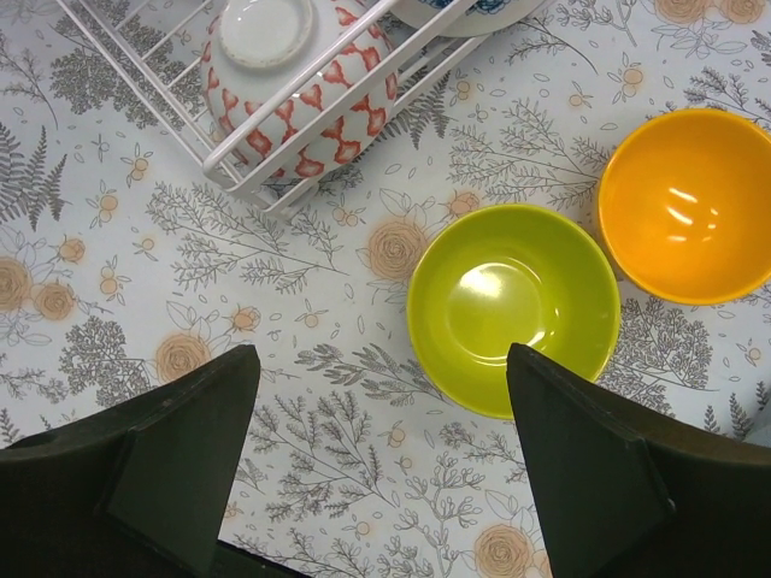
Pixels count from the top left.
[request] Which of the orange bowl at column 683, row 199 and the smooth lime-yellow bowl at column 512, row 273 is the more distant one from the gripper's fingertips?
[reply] The orange bowl.
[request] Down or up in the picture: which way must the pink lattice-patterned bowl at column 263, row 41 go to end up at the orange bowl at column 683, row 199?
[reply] Down.
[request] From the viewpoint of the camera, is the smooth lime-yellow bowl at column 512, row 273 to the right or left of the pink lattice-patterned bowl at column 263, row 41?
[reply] Right.
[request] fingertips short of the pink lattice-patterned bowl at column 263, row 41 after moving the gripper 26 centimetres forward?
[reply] No.
